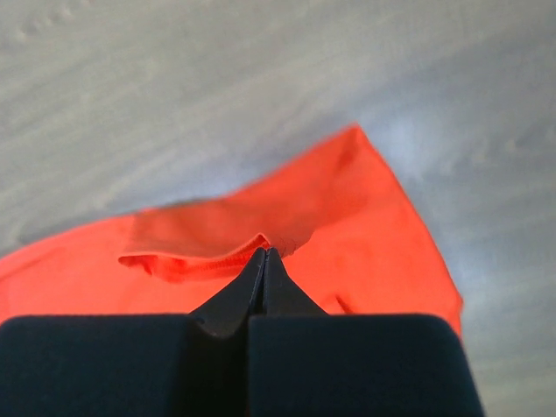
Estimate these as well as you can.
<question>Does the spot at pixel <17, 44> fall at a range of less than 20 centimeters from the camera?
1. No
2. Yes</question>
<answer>1</answer>
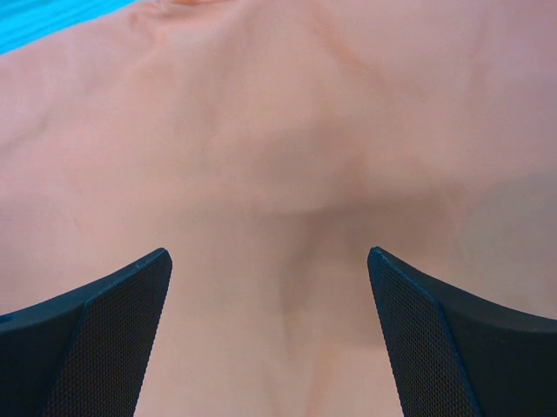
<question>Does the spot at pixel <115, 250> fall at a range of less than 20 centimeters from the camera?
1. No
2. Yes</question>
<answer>1</answer>
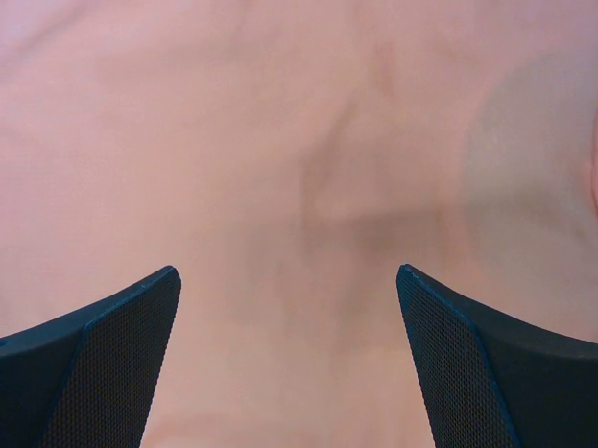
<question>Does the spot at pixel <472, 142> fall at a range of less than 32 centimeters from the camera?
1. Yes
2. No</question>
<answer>1</answer>
